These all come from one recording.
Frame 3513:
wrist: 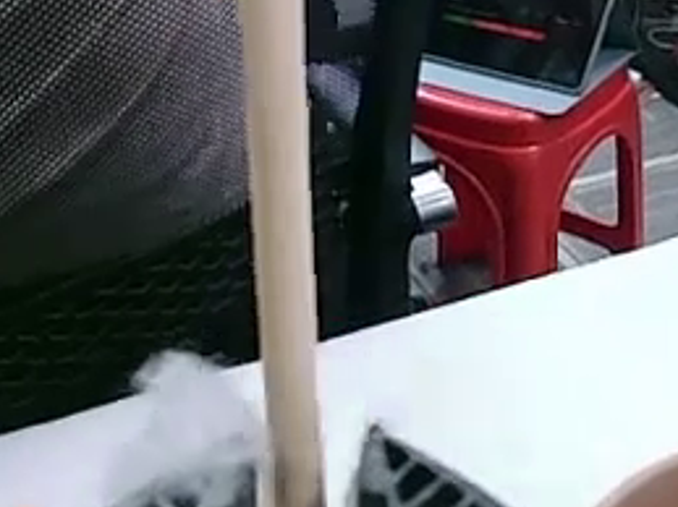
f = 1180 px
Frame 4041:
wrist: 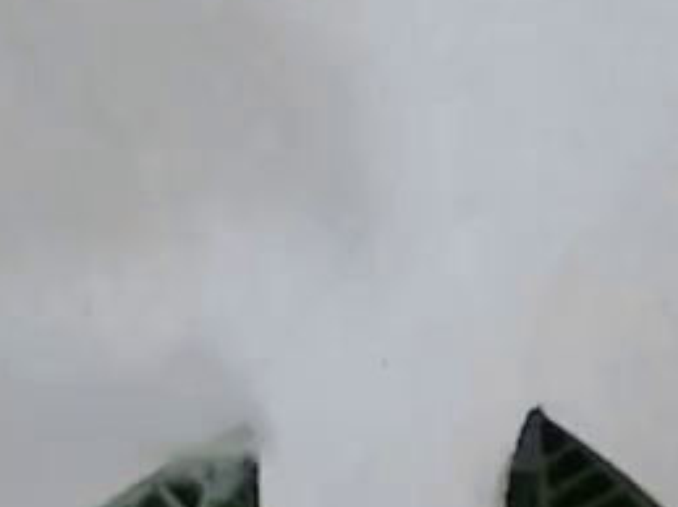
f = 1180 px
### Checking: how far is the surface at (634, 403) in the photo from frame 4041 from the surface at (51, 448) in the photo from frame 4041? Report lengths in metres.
About 0.078 m.

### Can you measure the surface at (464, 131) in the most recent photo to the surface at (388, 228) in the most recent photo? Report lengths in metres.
About 0.016 m.

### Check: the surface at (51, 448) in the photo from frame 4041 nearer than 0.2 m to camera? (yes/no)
Yes.

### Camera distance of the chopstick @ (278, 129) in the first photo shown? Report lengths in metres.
About 0.147 m.

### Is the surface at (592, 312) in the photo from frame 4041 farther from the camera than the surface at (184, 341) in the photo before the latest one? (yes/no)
No.

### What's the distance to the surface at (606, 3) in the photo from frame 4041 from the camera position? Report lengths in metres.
About 0.158 m.

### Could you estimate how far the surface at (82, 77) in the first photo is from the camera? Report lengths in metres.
About 0.599 m.

